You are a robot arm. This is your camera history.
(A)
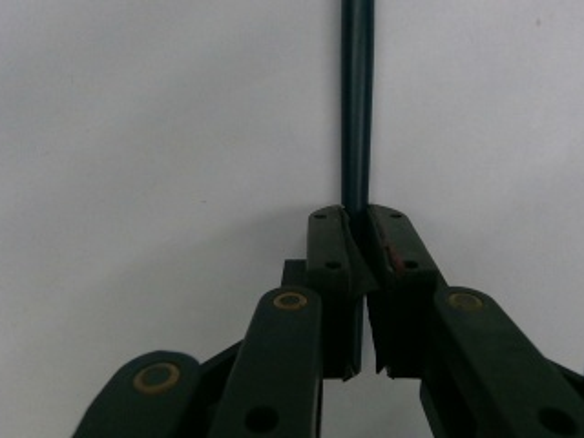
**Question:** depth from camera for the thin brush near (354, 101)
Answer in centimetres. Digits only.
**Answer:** 10

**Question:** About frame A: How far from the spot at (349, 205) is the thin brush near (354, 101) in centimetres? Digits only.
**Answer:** 3

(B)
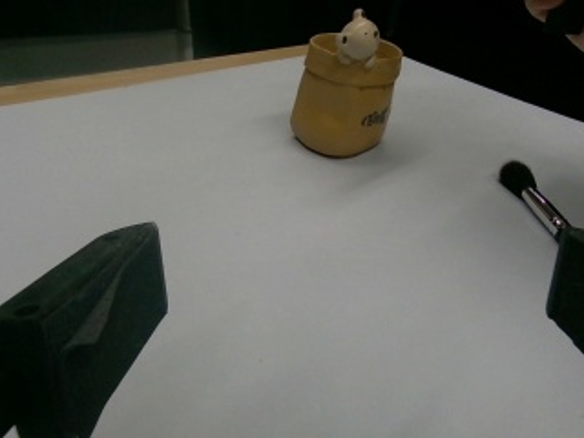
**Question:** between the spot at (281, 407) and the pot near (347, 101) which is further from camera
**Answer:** pot near (347, 101)

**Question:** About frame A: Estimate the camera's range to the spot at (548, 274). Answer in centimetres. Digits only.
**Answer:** 11

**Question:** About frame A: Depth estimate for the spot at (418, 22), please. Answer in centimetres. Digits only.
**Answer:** 10

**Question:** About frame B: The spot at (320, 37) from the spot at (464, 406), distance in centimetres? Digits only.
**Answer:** 27

